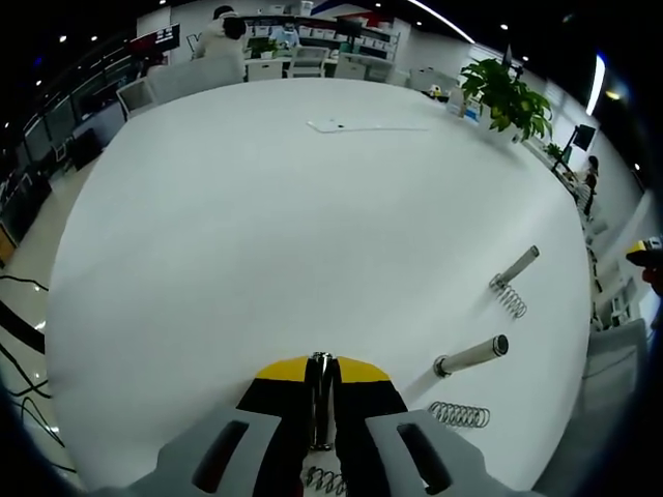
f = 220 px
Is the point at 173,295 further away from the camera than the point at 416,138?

No

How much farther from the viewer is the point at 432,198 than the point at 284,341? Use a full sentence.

The point at 432,198 sits deeper in the scene than the point at 284,341, by 10.8 centimeters.

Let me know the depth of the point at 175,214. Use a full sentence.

The range from the camera to the point at 175,214 is 17.7 centimeters.

